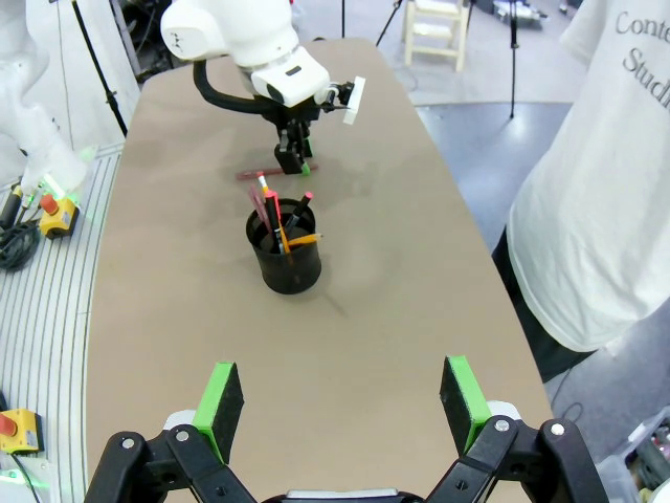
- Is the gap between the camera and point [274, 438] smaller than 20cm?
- No.
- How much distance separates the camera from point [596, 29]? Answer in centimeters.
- It's 38.8cm away.
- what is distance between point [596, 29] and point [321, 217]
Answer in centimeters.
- Approximately 52.1cm.
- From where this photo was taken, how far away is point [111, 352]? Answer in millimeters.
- 460mm from the camera.
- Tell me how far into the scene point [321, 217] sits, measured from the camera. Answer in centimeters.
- Approximately 56.9cm.
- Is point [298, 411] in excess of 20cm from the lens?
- Yes.
